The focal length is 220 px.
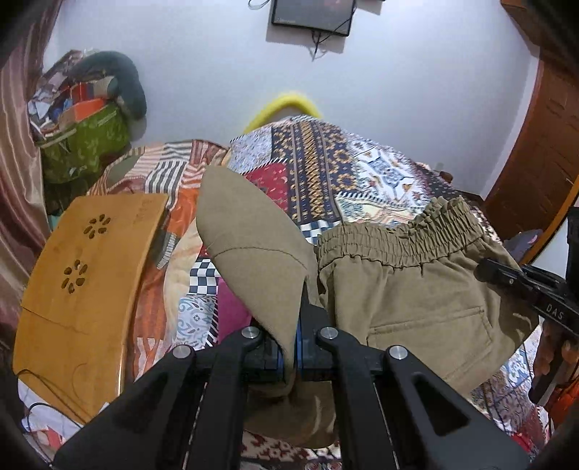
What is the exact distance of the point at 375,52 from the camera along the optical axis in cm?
88.3

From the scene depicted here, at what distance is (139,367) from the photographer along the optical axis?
249 millimetres

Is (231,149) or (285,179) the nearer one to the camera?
(285,179)

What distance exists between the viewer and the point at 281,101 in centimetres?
107.2

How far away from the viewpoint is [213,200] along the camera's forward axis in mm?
114

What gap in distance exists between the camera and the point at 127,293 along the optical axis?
28.5 centimetres

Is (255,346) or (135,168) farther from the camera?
(135,168)

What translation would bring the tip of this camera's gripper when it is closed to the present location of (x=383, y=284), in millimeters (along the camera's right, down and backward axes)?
(73, 5, -30)

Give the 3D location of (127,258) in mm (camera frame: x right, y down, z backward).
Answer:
(-302, 47, -329)

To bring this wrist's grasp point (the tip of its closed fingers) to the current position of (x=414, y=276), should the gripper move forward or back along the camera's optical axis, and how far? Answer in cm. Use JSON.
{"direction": "forward", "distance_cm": 3.4}

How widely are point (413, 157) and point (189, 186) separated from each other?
155.8cm

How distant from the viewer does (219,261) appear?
3.76 inches

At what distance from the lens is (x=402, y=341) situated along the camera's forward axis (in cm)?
12.5

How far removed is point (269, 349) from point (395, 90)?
4.918 ft

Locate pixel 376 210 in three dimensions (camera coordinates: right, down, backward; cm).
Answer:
(16.5, -4.3, -40.8)

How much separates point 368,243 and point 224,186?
0.415 feet

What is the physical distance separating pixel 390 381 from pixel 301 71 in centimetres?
130.5

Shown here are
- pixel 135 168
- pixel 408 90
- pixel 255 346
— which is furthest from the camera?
pixel 408 90

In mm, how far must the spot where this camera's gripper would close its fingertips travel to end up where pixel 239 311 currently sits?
151

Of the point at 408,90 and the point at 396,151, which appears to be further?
the point at 408,90

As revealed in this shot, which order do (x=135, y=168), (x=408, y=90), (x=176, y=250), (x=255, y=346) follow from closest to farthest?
(x=255, y=346) < (x=176, y=250) < (x=135, y=168) < (x=408, y=90)

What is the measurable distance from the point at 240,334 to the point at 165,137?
1457 millimetres

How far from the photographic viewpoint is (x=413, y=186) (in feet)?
1.60

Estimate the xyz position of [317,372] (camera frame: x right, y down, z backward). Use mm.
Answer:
(9, 48, -65)

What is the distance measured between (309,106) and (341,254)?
3.916 ft

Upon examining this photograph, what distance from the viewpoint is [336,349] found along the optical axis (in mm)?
70

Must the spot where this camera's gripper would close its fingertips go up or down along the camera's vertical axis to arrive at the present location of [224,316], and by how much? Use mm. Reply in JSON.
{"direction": "down", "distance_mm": 64}
